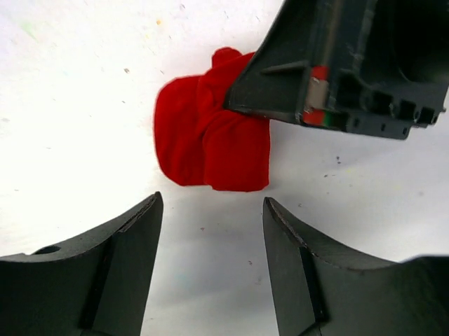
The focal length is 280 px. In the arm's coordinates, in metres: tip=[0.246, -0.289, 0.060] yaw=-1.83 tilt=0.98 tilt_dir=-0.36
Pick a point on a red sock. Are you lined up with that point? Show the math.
Red sock: at (214, 146)
Going straight down, the gripper lands at: (204, 200)
Error right in the image ≈ 0.001 m
Error up in the image ≈ 0.033 m
Image right, in the arm's axes = (cos(yaw), sin(yaw)) = (cos(-1.83), sin(-1.83)) = (-0.256, -0.967)
Image up, in the arm's axes = (-sin(yaw), cos(yaw)) = (0.967, -0.256)
Move = error right × image right + error up × image up = 0.001 × (-0.256, -0.967) + 0.033 × (0.967, -0.256) = (0.032, -0.009) m
New position = tip + move = (0.246, -0.289) + (0.032, -0.009) = (0.278, -0.298) m
Length of the move = √(0.032² + (-0.009)²) = 0.033 m
Lined up (within 0.02 m)? 0.033 ≥ 0.02, so no
